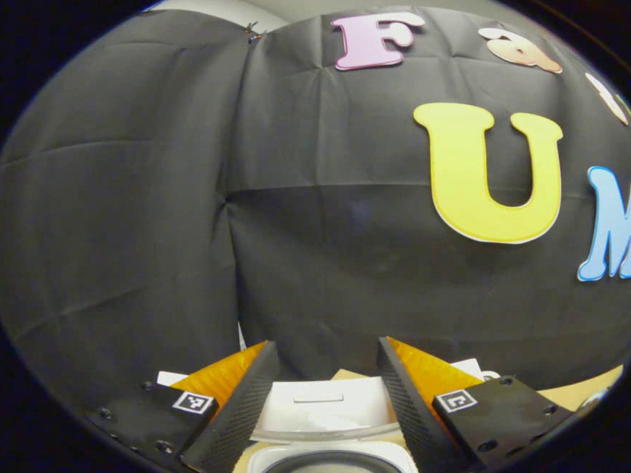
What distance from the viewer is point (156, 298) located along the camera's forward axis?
48.6 cm

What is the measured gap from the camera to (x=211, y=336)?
2.017 feet

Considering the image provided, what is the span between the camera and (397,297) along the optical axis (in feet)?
1.67

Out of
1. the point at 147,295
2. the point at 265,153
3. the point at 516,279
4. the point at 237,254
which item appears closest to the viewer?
the point at 516,279

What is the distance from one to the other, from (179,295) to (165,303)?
0.176 feet

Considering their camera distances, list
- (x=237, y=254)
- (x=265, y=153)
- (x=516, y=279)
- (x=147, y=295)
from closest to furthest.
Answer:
(x=516, y=279) → (x=147, y=295) → (x=265, y=153) → (x=237, y=254)

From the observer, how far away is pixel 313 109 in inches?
21.31

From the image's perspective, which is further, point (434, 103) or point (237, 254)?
point (237, 254)

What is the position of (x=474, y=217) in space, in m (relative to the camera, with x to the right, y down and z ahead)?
(0.338, -0.048, 0.404)

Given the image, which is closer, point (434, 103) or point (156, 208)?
point (434, 103)

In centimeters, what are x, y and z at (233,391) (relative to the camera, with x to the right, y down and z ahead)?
(-4.0, 8.3, 8.1)

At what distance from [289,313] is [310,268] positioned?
0.19m

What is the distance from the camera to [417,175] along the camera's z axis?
1.492 ft

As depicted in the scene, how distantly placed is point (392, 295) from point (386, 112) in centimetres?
50.5

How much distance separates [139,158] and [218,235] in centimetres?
34.9

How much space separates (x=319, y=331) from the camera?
62.0 cm

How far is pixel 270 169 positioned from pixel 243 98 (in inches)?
13.35

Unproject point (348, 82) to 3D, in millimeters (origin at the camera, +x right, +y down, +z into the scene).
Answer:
(83, -475, 488)

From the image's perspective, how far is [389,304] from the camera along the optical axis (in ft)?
1.71

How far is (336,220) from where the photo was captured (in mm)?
553

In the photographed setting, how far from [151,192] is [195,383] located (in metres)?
0.57

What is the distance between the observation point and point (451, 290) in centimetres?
45.1

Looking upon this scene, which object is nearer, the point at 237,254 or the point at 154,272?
the point at 154,272
